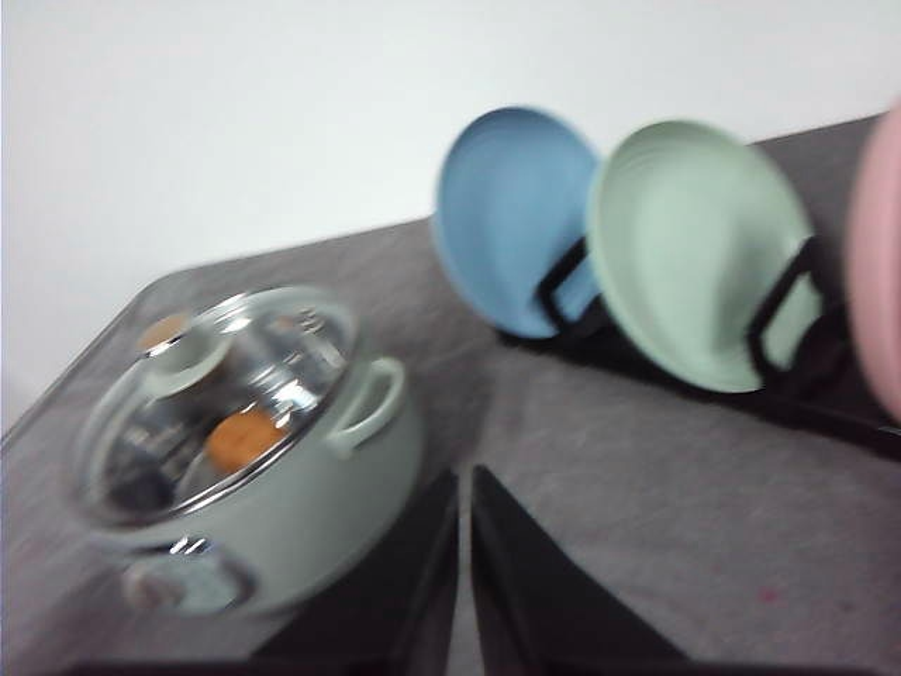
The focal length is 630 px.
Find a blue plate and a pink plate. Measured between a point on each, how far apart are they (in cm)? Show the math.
Blue plate: at (517, 169), depth ≈ 56.3 cm
Pink plate: at (874, 217), depth ≈ 28.4 cm
Offset in the image plane ≈ 16.4 cm
Depth offset = 56.3 - 28.4 = 27.9 cm
Straight-line distance = √(offset in the image plane² + depth offset²) = √(16.4² + 27.9²) = 32.4 cm
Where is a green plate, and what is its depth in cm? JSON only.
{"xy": [698, 224], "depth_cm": 47.9}
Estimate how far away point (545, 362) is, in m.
0.565
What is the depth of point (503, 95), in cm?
75.2
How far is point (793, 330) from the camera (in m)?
0.468
